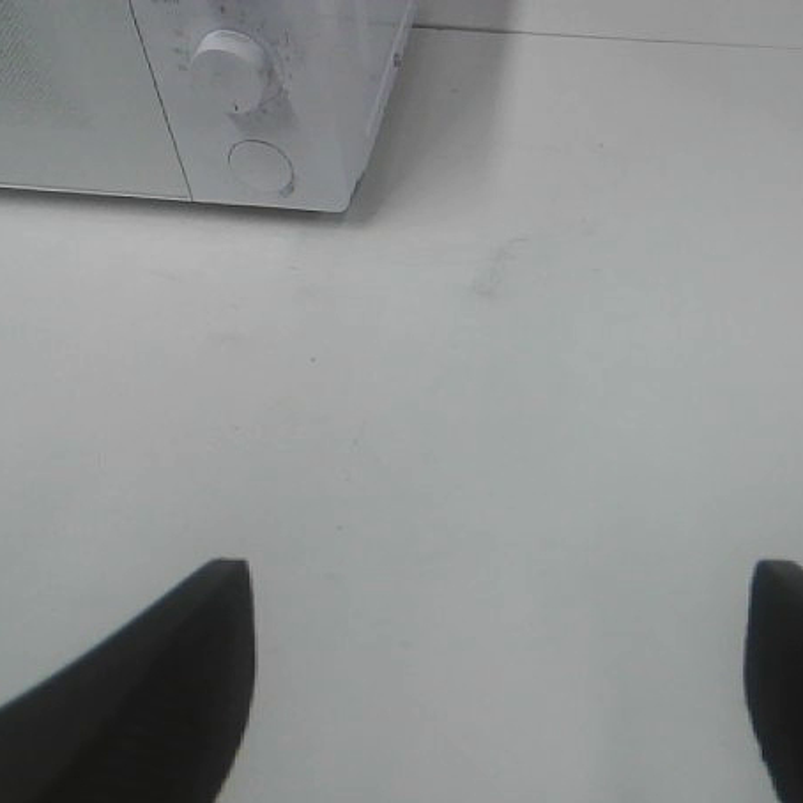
To be in the horizontal centre of the wrist-camera image, the microwave at 211,101 would need to be nudged to the right.
To get the microwave at 211,101 to the position of the round button at 259,163, move it in camera terms 1 centimetre to the right, 2 centimetres down and 5 centimetres forward.
